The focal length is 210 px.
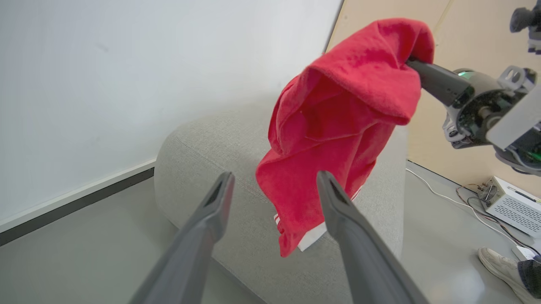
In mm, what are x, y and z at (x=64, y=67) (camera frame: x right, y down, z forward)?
(-442, -201, 421)

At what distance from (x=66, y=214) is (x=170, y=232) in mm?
295

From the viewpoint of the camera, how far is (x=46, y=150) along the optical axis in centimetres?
46.3

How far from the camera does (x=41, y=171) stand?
0.47 meters

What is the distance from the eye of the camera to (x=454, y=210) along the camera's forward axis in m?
1.12

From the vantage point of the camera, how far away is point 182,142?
452 mm

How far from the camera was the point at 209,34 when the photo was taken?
0.68m

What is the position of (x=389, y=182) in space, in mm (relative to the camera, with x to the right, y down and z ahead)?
(280, 51, 478)

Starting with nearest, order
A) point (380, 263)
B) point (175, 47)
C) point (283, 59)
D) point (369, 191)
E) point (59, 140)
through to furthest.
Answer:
point (380, 263)
point (369, 191)
point (59, 140)
point (175, 47)
point (283, 59)

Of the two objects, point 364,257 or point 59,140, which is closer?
point 364,257

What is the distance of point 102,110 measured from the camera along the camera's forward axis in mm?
527

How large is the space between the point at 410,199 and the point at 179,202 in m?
1.16

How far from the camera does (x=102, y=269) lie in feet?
1.60

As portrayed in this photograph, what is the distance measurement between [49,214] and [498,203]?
195.6cm

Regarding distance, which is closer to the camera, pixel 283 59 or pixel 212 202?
pixel 212 202

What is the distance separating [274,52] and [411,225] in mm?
1067

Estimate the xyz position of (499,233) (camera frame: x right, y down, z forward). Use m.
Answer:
(1.226, 0.390, 1.032)

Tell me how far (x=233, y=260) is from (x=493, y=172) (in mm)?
1666

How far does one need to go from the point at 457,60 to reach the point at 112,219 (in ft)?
5.99

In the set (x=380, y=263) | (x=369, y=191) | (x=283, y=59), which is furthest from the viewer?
(x=283, y=59)

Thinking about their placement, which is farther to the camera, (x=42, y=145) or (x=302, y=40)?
(x=302, y=40)

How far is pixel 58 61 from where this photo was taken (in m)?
0.41

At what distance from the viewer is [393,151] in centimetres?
61.6
